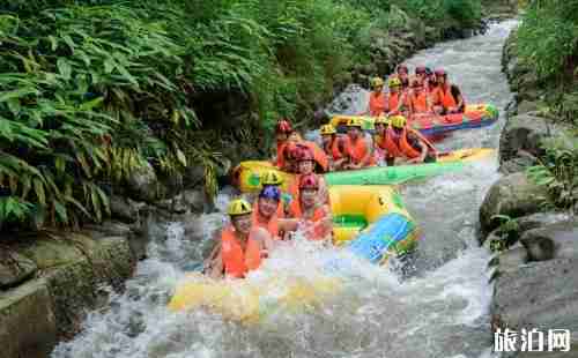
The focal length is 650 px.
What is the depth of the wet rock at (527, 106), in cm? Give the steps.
Edge pixels: (517, 105), (537, 105)
True span ≈ 33.0 cm
Apparent span = 537 - 517 = 20 px
Distance from the camera = focal length × true span / apparent span = 650 × 33.0 / 20 = 1072.5 cm
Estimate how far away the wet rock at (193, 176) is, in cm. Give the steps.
Edge pixels: (193, 165), (193, 188)
True span ≈ 26.8 cm
Apparent span = 188 - 165 = 23 px
Distance from the camera = focal length × true span / apparent span = 650 × 26.8 / 23 = 757.4 cm
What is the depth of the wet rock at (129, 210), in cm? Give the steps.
Edge pixels: (109, 205), (141, 214)
True span ≈ 31.4 cm
Apparent span = √((141 - 109)² + (214 - 205)²) = 33 px
Distance from the camera = focal length × true span / apparent span = 650 × 31.4 / 33 = 618.5 cm
